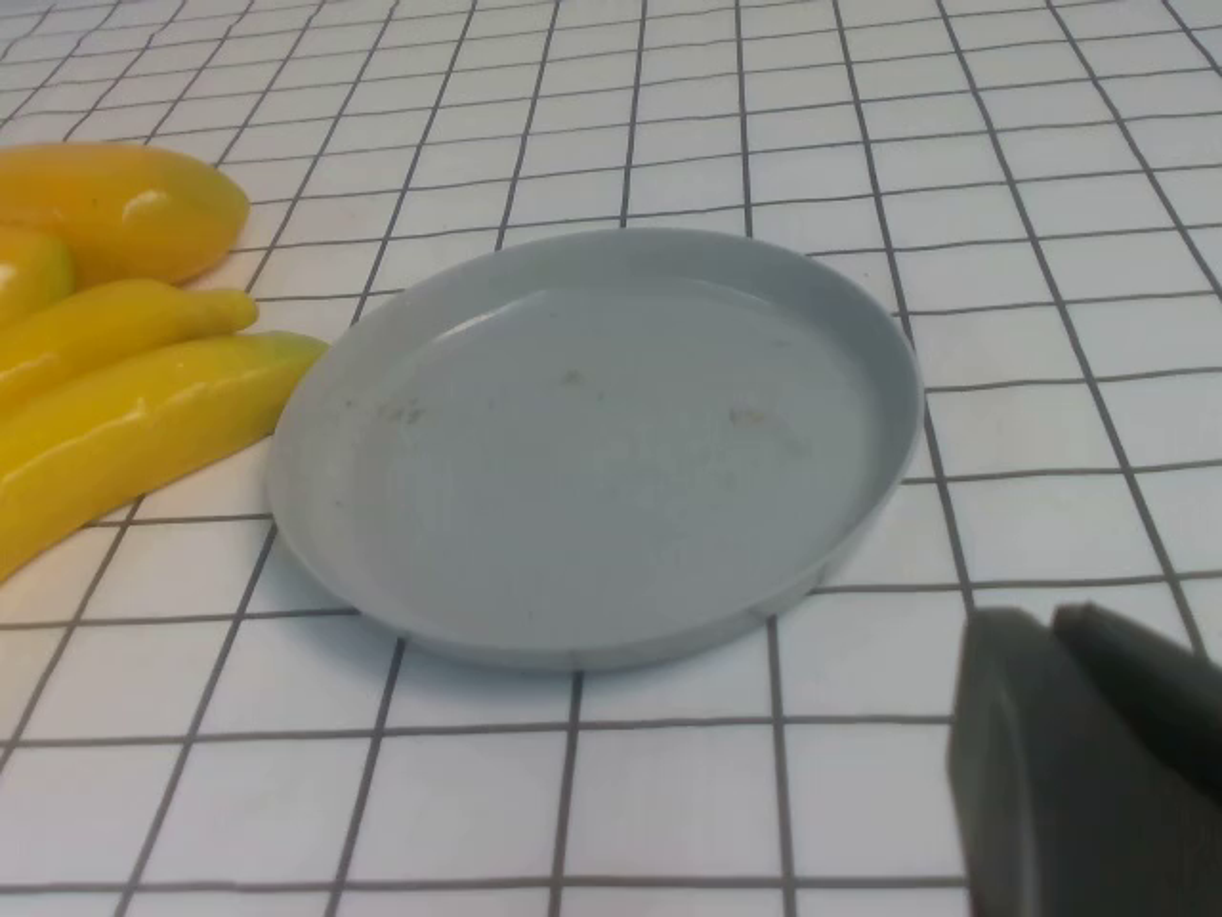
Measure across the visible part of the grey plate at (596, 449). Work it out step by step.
Physical span ≈ 18.2 cm
Opposite edges: (273, 448), (911, 448)
Span in the image = 911 - 273 = 638 px
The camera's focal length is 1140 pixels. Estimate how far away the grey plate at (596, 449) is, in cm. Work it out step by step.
Distance = focal length · physical span / span in the image = 1140 · 18.2 / 638 = 32.5 cm
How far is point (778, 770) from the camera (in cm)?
25.7
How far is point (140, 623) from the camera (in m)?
0.313
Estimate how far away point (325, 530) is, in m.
0.324
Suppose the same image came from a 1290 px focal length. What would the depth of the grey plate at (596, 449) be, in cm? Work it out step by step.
Distance = focal length · physical span / span in the image = 1290 · 18.2 / 638 = 36.8 cm
